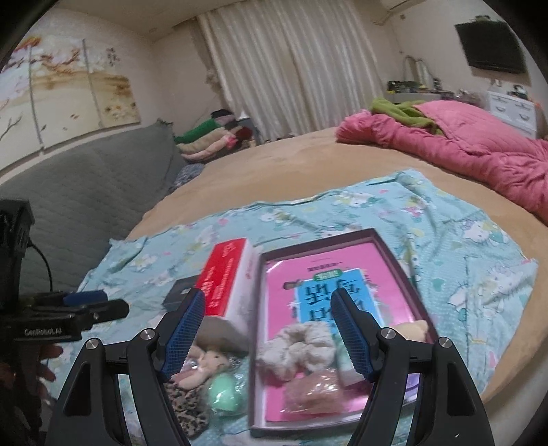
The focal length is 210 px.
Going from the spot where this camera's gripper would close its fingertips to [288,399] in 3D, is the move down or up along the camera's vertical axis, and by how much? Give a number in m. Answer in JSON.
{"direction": "down", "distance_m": 0.129}

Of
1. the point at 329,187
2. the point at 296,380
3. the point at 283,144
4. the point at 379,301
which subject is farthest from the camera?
the point at 283,144

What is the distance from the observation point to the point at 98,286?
1.616ft

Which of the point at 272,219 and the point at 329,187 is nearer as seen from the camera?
the point at 272,219

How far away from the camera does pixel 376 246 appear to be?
35.3 centimetres

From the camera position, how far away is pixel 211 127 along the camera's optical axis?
1.750 meters

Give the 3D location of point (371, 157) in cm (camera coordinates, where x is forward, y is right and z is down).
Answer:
(76.0, 41.5, -31.9)

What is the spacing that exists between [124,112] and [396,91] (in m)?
3.321

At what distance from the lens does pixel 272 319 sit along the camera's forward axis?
0.978 feet

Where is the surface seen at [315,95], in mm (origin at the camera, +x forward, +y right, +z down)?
(2332, 603, -1846)

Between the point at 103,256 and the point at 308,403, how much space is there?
0.950 metres

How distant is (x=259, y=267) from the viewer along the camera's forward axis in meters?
0.371

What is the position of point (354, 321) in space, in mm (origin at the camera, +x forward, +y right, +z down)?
(82, 37, 38)

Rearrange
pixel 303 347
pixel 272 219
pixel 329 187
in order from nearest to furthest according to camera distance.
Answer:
pixel 303 347 < pixel 272 219 < pixel 329 187

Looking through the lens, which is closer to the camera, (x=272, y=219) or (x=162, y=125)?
(x=272, y=219)

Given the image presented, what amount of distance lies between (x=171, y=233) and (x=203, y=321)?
0.545 meters

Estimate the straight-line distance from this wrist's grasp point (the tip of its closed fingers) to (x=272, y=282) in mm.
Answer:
236

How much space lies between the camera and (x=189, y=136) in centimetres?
176.3

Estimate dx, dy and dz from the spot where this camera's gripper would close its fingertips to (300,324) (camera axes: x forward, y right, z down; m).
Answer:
(0.110, 0.035, 0.072)

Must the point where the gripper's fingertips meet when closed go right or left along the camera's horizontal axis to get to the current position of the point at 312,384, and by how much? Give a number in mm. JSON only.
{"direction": "right", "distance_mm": 41}

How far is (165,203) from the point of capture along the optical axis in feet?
3.438

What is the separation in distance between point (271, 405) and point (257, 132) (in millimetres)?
2804

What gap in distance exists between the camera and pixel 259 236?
1.718ft

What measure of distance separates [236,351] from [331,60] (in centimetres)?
318.4

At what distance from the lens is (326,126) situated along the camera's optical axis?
2569 millimetres

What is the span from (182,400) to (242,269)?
0.210 m

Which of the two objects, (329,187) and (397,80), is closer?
(329,187)
